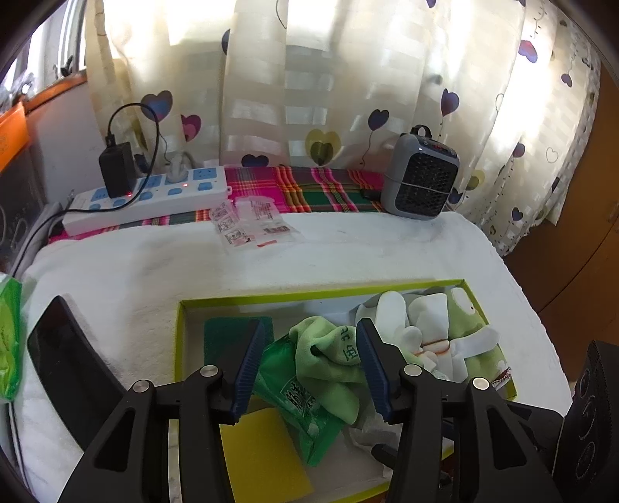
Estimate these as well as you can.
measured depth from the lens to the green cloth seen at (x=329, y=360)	0.125 metres
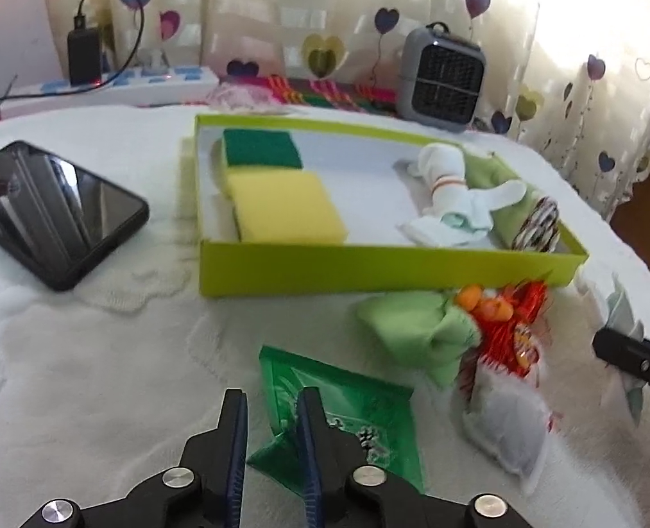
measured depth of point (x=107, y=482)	0.110 metres
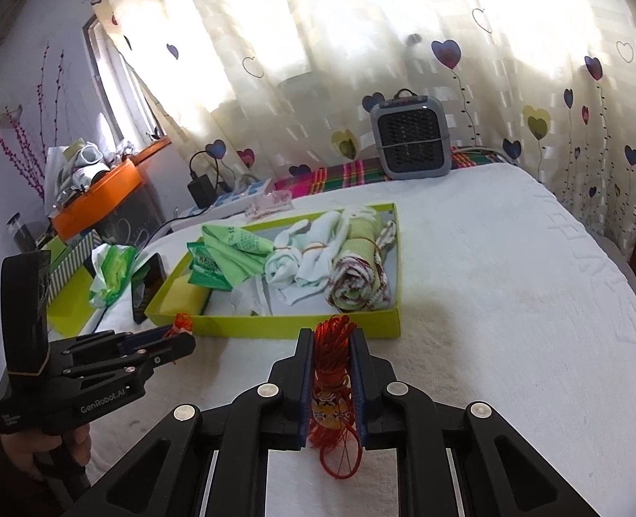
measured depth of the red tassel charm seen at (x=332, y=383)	0.113 metres
